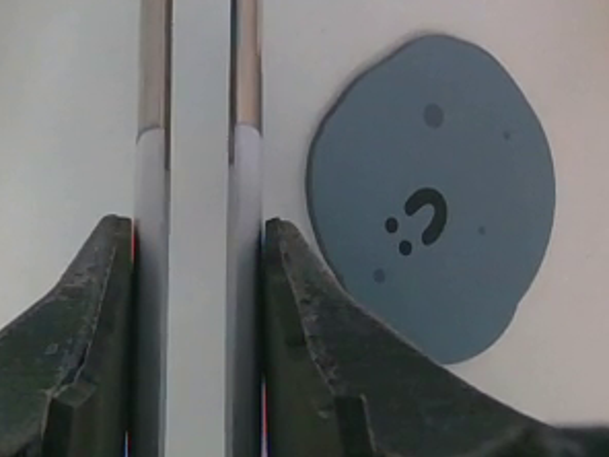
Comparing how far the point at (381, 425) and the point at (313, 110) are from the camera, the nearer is the point at (381, 425).
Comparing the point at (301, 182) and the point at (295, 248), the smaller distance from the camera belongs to the point at (295, 248).
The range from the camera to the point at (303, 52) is 234 millimetres.
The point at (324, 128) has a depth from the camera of 236 millimetres.
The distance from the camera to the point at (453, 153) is 257 millimetres.
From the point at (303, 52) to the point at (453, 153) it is 54 millimetres.
